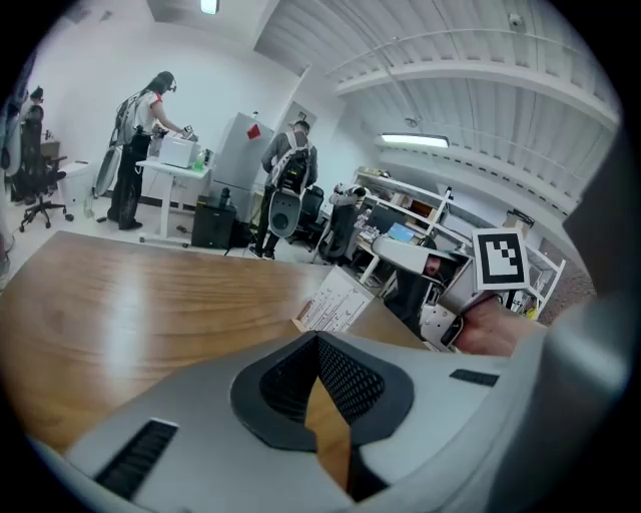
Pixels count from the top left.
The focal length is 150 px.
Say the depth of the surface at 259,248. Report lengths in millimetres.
roughly 1782 mm

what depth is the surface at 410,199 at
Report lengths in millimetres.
roughly 2726 mm

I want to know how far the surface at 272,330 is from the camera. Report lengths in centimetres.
roughly 25.9 cm

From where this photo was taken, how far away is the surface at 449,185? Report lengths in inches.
roughly 95.3 in

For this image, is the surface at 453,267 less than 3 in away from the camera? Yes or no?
no

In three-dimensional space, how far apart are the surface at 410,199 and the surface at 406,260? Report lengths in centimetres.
roughly 330.6 cm

